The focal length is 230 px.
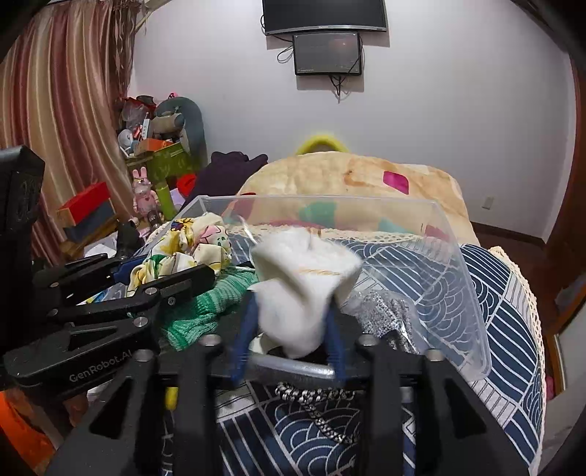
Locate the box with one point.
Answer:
(457, 293)

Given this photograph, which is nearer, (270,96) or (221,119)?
(270,96)

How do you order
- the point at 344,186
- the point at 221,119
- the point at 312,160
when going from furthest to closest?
1. the point at 221,119
2. the point at 312,160
3. the point at 344,186

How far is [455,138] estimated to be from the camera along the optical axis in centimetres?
103.0

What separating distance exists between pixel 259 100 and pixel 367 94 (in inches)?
27.74

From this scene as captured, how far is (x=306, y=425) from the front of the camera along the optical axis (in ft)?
0.38

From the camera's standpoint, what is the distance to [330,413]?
0.12 meters

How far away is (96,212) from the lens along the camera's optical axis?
782 mm

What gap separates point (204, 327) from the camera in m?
0.11

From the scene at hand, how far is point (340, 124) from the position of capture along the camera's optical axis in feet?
4.14

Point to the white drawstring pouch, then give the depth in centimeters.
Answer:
(303, 282), 11.1 centimeters

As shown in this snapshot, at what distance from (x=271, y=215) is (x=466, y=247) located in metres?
0.23

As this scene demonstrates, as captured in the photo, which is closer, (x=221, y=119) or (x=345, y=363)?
(x=345, y=363)

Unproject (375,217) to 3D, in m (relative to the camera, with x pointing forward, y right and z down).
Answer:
(0.207, 0.086, -0.025)

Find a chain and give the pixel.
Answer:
[322,424]

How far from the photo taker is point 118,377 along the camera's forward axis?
5.0 centimetres

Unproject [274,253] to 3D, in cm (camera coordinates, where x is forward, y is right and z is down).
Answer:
(12.5, -0.7, 0.6)

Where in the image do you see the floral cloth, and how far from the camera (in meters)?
[186,245], 0.154 meters

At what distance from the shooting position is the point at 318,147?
1373 millimetres

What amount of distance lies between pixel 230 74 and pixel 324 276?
65.65 inches

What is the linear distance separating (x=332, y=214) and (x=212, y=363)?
180mm
